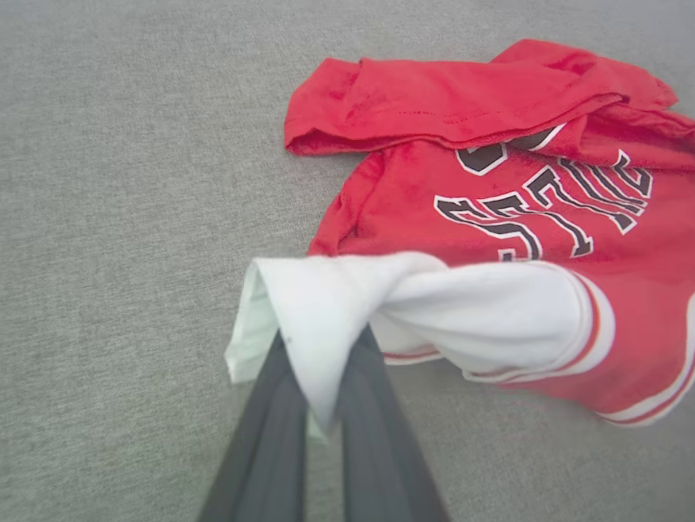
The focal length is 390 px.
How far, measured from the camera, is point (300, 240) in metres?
0.196

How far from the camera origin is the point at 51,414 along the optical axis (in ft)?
0.488

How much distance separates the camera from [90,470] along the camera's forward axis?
0.144 m

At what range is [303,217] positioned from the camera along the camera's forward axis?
7.96 inches

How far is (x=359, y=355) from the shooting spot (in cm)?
7.7

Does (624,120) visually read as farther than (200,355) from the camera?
Yes

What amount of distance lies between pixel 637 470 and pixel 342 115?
0.759 feet

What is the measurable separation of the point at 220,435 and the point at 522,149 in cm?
22.2

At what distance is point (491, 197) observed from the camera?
22.6 cm

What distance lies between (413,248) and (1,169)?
0.212 metres

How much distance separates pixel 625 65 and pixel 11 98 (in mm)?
417

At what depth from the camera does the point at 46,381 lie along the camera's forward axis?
153 mm

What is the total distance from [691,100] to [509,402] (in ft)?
1.067

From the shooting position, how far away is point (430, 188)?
0.693 ft

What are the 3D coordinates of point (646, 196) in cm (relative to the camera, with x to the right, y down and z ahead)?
(18.9, -4.1, 24.3)

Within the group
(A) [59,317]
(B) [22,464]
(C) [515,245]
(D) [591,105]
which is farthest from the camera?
(D) [591,105]

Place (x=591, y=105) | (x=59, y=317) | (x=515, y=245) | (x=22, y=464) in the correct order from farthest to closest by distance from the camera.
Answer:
(x=591, y=105) > (x=515, y=245) > (x=59, y=317) > (x=22, y=464)

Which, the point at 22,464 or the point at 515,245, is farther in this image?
the point at 515,245

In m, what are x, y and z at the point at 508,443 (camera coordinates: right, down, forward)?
(0.074, 0.084, 0.178)

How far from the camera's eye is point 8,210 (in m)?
0.181

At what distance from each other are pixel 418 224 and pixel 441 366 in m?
0.070

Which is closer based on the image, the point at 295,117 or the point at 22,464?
the point at 22,464

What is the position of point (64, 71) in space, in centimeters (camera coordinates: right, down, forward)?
(-17.4, -11.7, 23.1)
